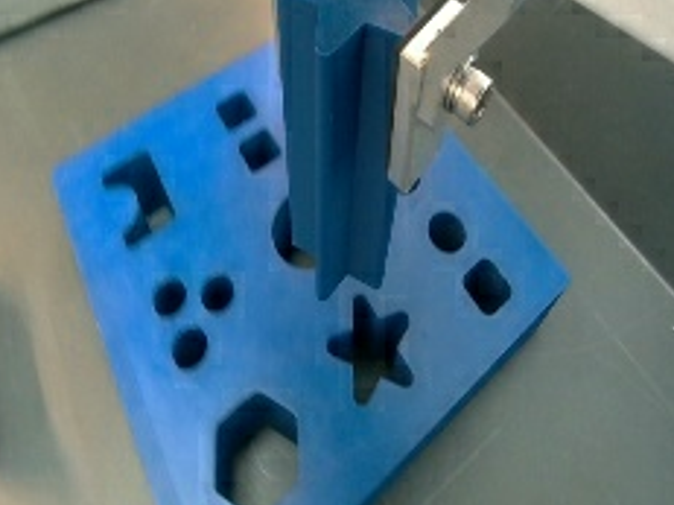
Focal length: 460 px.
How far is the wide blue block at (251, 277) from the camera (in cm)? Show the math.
Real size ≈ 23.5 cm
Opposite edges: (125, 126), (405, 459)
Apparent size = sqrt((405 - 125)^2 + (459 - 126)^2) = 435 px
Depth = focal length * real size / apparent size = 460 * 23.5 / 435 = 24.9 cm
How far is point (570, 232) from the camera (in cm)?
33.4
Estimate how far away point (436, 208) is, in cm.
28.1
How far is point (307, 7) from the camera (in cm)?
12.7
